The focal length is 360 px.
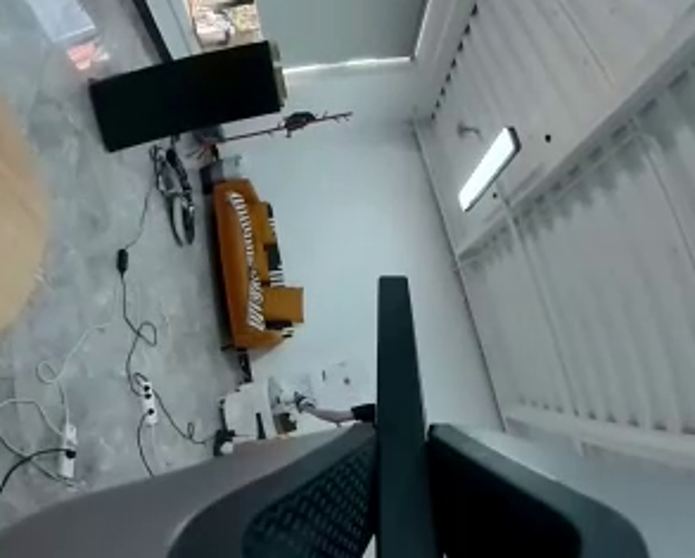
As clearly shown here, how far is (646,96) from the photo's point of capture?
1.224 m

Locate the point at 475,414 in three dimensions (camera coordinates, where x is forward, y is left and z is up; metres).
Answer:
(3.718, -1.403, -1.541)

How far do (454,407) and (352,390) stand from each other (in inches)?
45.88

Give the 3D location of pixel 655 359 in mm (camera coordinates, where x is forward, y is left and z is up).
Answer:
(1616, -1776, -506)

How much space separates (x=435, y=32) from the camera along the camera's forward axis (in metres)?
3.016

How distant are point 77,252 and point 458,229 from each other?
3.603m

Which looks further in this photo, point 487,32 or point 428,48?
point 428,48

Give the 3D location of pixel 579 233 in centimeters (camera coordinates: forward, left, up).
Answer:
(208.5, -156.0, 29.4)

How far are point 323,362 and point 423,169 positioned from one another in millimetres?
2605

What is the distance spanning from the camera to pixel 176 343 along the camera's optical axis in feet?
7.700

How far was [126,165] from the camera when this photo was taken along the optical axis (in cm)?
201.8

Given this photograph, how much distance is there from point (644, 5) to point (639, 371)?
209.3cm

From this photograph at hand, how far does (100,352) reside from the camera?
4.933 ft

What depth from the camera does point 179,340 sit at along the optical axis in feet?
7.836

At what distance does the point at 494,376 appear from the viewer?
3.700 m

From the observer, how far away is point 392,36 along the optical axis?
3172mm

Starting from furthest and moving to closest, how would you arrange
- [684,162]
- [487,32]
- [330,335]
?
1. [330,335]
2. [487,32]
3. [684,162]

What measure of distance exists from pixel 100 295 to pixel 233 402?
1.654 meters

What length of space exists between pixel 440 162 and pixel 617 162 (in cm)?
269.9

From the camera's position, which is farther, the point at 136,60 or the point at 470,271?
the point at 470,271

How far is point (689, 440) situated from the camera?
4.474 feet

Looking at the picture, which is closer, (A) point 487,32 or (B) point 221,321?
(A) point 487,32

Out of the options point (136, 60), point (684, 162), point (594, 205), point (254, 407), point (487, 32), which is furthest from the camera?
point (254, 407)
